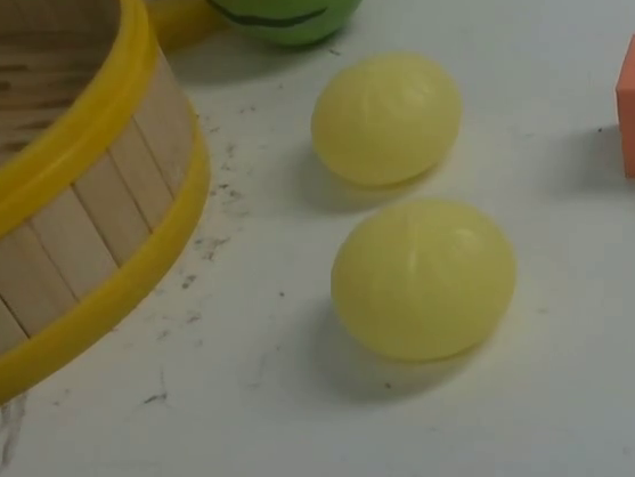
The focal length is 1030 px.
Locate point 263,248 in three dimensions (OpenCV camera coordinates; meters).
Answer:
(-0.018, 0.004, 0.367)

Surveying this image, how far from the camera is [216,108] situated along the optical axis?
450 mm

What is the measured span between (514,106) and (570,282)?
0.333 ft

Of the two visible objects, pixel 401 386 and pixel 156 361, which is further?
pixel 156 361

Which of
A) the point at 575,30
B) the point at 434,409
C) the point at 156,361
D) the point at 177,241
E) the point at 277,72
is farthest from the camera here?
the point at 277,72

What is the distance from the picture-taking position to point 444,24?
1.471 feet

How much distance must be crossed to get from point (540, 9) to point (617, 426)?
0.746 ft

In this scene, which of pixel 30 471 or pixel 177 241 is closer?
pixel 30 471

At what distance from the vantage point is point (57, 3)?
17.83 inches

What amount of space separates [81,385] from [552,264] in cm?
15.4

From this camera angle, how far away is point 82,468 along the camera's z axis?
313 millimetres

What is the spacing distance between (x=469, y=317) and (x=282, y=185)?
0.13m

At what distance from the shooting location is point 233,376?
0.32 m

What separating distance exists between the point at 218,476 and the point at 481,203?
0.418ft

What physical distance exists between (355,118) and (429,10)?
5.00 inches

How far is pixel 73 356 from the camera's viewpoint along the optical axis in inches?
13.85

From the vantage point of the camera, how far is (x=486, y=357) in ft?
0.97

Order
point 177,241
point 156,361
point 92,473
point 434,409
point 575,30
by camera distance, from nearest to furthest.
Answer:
point 434,409
point 92,473
point 156,361
point 177,241
point 575,30

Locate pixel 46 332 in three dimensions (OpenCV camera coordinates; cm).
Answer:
(-8.4, 3.0, 34.3)

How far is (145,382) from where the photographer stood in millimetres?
332

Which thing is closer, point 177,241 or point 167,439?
point 167,439

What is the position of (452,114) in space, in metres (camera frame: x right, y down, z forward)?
(0.047, -0.043, 0.360)

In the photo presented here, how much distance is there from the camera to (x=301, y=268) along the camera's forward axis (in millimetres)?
352
